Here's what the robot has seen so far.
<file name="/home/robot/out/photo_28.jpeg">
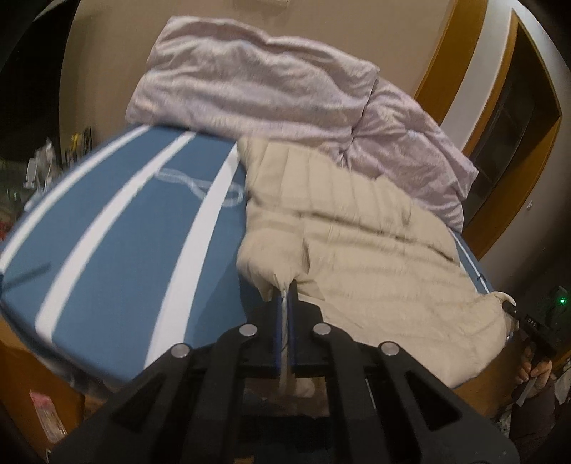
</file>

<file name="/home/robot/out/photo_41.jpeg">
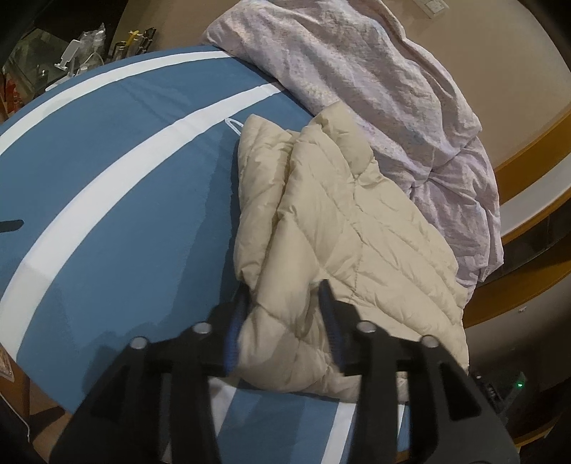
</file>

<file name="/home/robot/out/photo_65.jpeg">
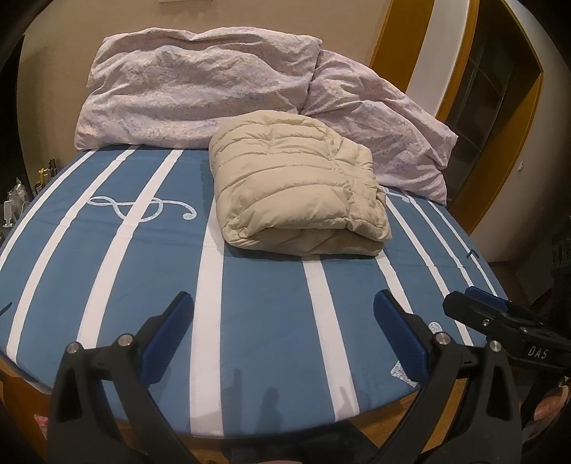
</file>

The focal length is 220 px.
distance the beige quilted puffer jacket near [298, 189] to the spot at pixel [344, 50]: 57.1 centimetres
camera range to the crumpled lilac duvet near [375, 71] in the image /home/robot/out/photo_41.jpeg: 34.0 centimetres
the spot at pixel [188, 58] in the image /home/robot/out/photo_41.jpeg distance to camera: 24.3 centimetres
